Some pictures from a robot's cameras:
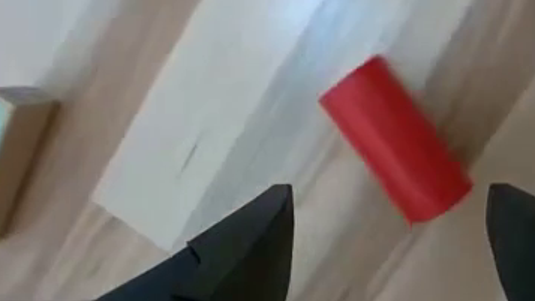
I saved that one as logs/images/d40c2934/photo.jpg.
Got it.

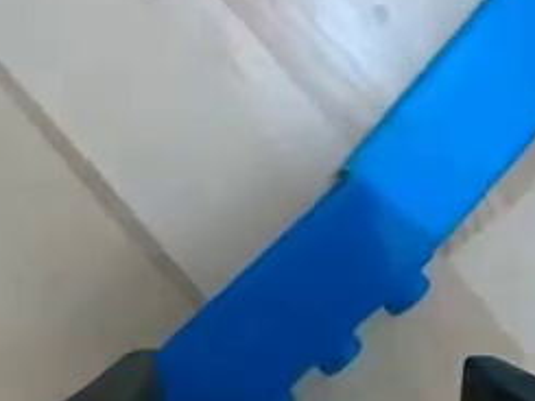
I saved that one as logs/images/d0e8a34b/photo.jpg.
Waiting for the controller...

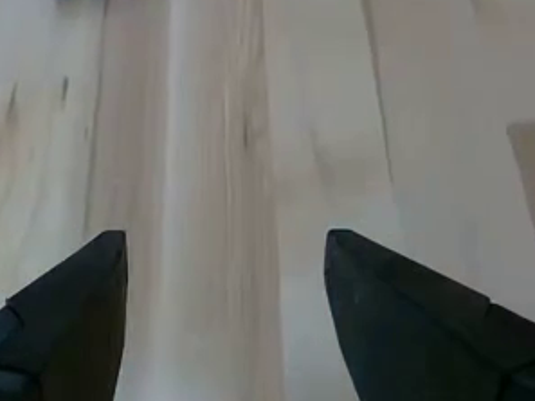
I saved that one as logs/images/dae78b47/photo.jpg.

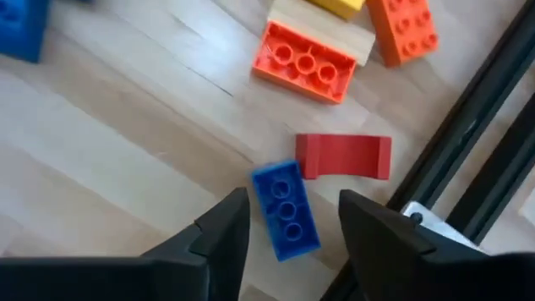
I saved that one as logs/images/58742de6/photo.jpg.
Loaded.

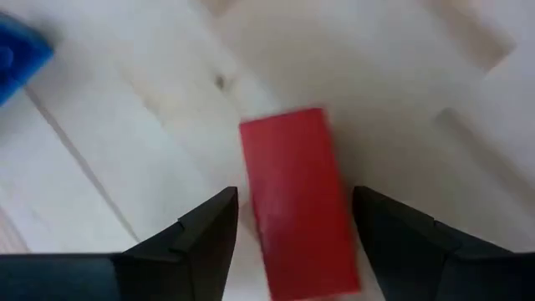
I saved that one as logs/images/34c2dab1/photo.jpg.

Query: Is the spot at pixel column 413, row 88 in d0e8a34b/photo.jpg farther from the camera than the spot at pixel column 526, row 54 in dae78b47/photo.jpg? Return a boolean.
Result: false
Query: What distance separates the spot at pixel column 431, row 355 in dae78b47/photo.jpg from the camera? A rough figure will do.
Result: 0.08 metres
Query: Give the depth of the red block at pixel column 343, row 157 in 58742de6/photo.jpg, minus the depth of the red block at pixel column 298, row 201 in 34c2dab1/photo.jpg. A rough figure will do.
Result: 0.11 metres
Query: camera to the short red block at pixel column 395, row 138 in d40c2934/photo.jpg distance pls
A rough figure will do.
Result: 0.17 metres
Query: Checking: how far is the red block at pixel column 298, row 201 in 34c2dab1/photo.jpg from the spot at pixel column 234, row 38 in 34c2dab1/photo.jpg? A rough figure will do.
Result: 0.08 metres
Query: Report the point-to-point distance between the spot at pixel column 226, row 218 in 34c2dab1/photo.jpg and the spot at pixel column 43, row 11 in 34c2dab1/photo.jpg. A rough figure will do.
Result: 0.14 metres
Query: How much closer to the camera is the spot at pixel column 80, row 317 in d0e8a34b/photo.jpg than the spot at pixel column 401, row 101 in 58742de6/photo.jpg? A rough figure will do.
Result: 0.06 metres
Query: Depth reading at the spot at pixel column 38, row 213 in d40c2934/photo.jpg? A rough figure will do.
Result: 0.24 metres
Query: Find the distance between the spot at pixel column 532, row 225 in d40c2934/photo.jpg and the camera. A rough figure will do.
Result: 0.08 metres
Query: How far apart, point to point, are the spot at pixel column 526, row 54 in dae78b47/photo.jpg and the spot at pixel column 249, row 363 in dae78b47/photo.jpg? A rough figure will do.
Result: 0.16 metres
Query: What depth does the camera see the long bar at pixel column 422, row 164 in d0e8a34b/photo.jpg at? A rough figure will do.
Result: 0.14 metres
